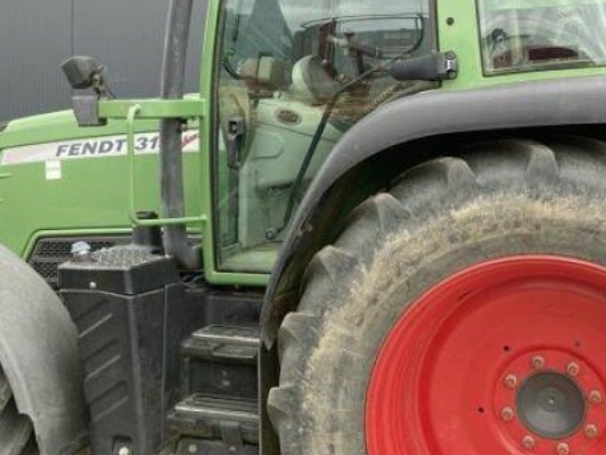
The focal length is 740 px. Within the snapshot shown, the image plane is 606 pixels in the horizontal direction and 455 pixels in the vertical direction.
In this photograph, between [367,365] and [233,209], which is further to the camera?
[233,209]

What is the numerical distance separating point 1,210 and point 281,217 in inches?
57.3

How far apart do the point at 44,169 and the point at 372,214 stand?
186 cm

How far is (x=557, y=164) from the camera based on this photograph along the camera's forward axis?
5.83 feet

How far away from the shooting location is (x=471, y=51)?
2.14 m

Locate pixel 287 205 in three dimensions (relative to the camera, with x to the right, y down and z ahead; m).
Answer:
(-0.05, -0.08, 2.56)

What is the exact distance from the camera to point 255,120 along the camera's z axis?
8.44 ft

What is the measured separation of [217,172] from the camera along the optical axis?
8.50ft

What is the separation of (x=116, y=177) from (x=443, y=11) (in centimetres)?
157

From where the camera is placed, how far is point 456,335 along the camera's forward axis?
204 cm

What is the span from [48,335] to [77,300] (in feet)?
0.55

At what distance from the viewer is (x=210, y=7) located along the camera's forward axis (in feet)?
8.18

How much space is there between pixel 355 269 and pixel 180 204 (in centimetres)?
91

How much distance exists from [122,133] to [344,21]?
1171 mm

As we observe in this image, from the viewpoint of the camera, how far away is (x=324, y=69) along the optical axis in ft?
8.08

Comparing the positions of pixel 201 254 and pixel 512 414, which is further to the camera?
pixel 201 254

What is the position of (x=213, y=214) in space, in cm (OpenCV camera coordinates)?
(-31, -5, 259)

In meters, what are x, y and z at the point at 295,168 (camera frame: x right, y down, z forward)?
(-0.02, -0.20, 2.53)

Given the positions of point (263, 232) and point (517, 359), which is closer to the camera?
point (517, 359)

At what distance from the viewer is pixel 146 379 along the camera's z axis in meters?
2.36

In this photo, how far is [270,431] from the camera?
7.28 feet
